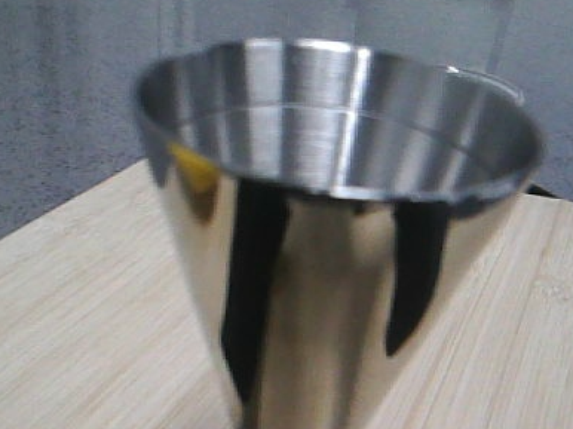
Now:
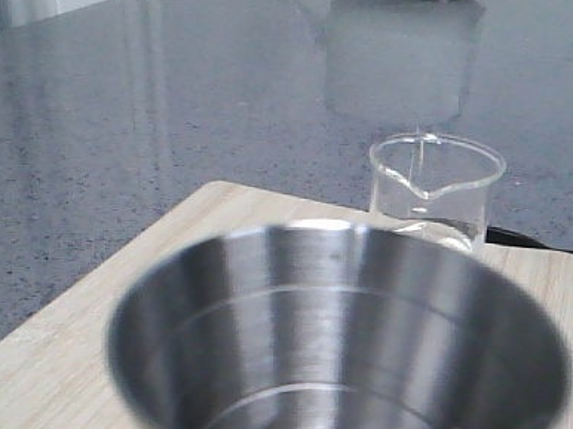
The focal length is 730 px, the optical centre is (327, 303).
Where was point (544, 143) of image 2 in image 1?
[565, 108]
